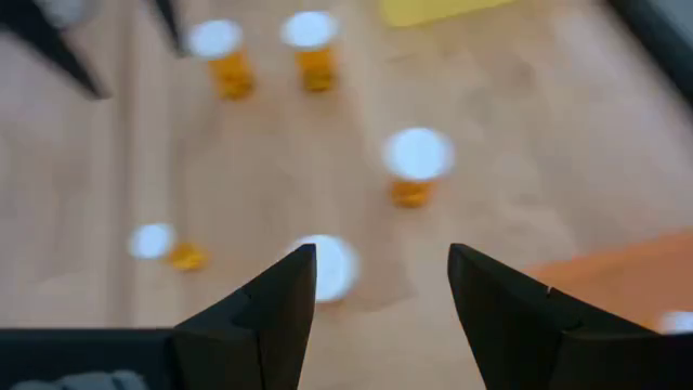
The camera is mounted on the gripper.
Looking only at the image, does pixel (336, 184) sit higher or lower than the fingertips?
higher
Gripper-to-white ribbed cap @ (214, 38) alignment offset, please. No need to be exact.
13 cm left; 8 cm up
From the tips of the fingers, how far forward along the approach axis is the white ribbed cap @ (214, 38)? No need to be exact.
26 cm
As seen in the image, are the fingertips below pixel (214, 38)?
yes
